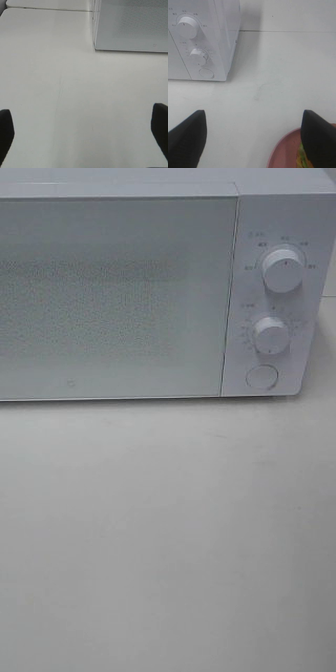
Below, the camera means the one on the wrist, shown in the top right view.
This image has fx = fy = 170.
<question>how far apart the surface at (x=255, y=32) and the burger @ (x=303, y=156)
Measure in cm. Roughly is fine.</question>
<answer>Around 44 centimetres.</answer>
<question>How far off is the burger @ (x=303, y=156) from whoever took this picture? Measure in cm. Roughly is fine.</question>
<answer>Around 29 centimetres.</answer>
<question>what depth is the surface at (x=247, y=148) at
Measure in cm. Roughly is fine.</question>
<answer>Around 36 centimetres.</answer>
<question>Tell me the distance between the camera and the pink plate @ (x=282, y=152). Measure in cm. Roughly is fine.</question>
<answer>Around 34 centimetres.</answer>
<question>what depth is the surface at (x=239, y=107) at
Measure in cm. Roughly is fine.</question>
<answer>Around 42 centimetres.</answer>
